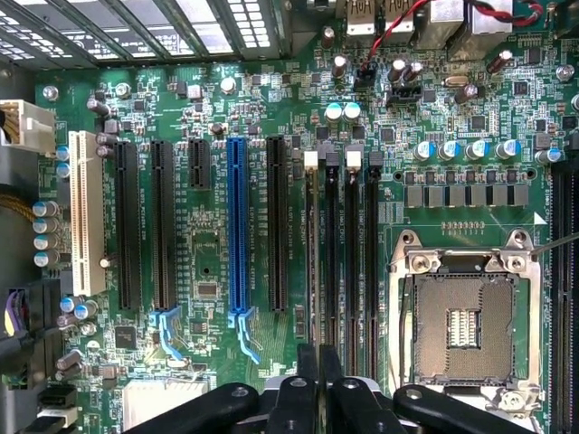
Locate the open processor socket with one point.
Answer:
[466,320]

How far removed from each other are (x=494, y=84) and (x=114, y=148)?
0.199 metres

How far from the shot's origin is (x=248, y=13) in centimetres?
14.5

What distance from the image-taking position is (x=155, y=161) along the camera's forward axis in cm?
18.5

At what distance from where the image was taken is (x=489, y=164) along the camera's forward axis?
0.181 metres

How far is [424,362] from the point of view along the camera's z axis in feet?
0.608

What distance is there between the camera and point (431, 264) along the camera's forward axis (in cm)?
18.2

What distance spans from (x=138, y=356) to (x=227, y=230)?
88mm

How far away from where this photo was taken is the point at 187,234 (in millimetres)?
195

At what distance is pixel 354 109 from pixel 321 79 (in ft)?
0.086

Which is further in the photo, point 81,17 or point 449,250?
point 449,250

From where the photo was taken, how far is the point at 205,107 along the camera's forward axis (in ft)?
0.630

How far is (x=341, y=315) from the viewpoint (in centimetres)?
18.8

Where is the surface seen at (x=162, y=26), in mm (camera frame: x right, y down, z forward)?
(-56, -87, 158)

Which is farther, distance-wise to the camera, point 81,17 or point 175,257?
point 175,257

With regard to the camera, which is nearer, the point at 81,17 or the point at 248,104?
the point at 81,17

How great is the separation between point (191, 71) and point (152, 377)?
0.559 ft

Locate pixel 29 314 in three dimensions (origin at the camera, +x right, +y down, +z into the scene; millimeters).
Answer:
(-130, 47, 177)

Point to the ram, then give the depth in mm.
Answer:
(313,261), 187 mm
